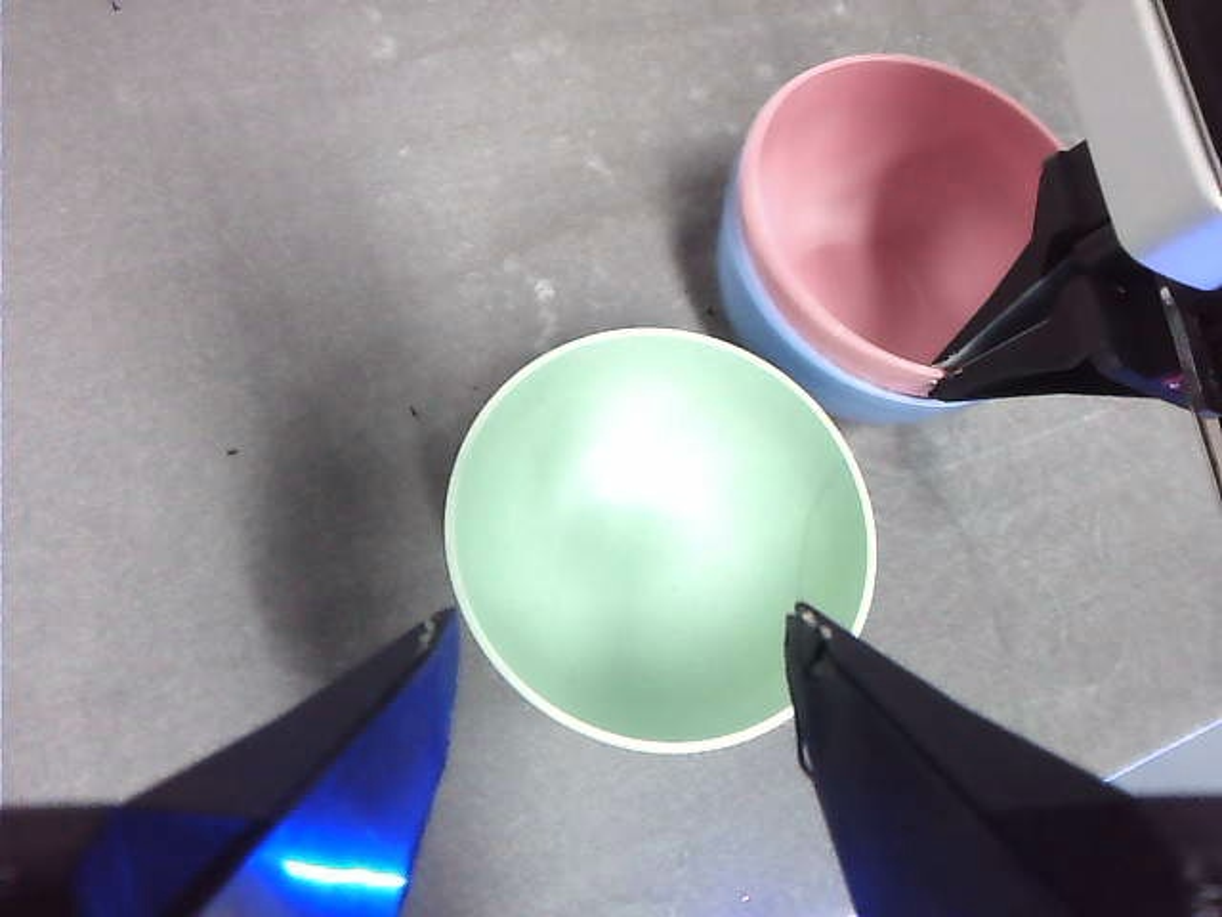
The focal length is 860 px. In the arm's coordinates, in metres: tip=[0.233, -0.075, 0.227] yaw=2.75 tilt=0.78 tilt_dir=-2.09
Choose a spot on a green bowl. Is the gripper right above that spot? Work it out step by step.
Green bowl: at (659, 537)
Where the gripper would land: (554, 763)
Offset right in the image ≈ 0.041 m
Offset up in the image ≈ 0.089 m
Image right, in the arm's axes = (cos(yaw), sin(yaw)) = (cos(2.75), sin(2.75)) = (-0.924, 0.382)
Image up, in the arm's axes = (-sin(yaw), cos(yaw)) = (-0.382, -0.924)
Move = offset right × image right + offset up × image up = 0.041 × (-0.924, 0.382) + 0.089 × (-0.382, -0.924) = (-0.072, -0.067) m
Goal = tip + move = (0.233, -0.075) + (-0.072, -0.067) = (0.161, -0.142) m
Distance to move = √((-0.072)² + (-0.067)²) = 0.098 m
Lined up (within 0.02 m)? 0.098 ≥ 0.02, so no
